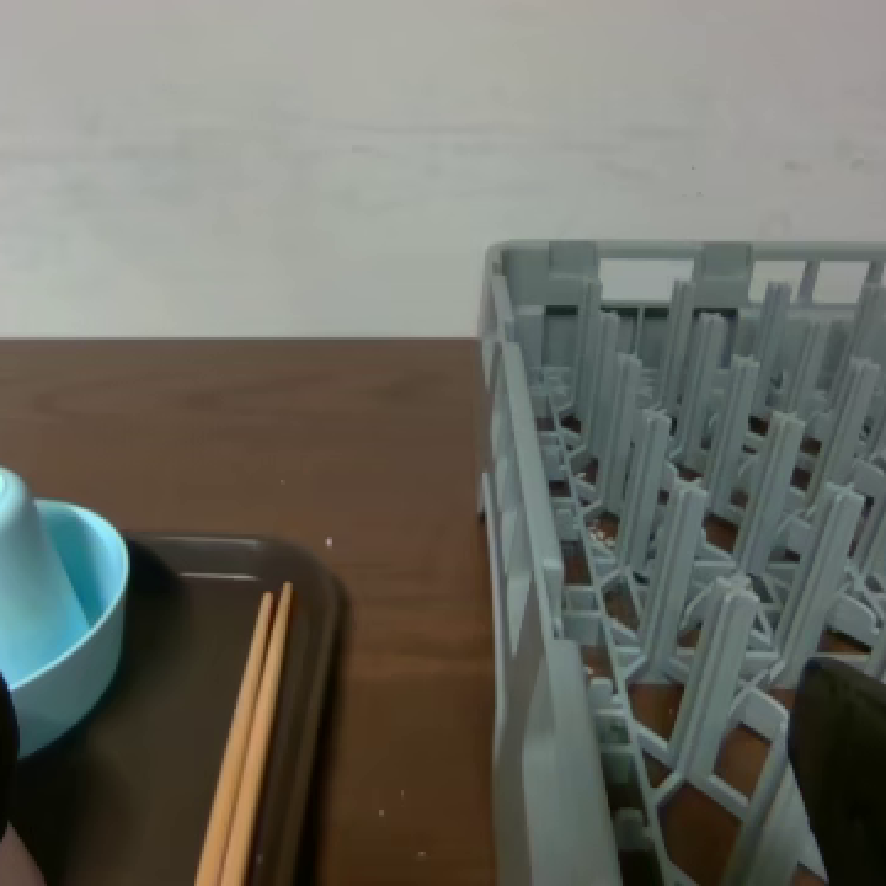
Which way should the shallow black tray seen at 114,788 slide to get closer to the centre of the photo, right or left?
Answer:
right
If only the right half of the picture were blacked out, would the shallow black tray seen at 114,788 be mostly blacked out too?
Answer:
no
